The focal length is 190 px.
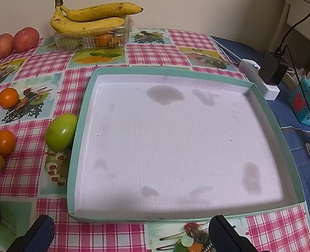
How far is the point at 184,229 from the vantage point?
171 mm

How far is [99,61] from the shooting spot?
13.71 inches

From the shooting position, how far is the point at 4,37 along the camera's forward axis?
14.26 inches

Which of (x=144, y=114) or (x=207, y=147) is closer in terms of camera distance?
(x=207, y=147)

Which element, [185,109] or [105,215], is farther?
[185,109]

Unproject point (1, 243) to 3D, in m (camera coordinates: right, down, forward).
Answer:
(-0.170, 0.122, 0.121)

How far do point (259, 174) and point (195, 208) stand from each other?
115 millimetres

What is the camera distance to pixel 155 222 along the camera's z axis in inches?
6.53

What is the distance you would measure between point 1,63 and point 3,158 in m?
0.35

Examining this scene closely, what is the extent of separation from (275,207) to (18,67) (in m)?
0.56

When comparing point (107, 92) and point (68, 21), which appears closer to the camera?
point (107, 92)

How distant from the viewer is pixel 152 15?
491mm

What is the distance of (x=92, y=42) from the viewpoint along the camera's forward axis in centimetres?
37.7

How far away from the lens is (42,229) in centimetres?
7.0

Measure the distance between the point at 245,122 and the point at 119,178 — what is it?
0.22m

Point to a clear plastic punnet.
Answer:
(95, 39)

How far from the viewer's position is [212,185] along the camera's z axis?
20.7 cm

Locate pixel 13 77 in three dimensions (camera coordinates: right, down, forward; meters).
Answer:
(-0.298, -0.124, 0.312)
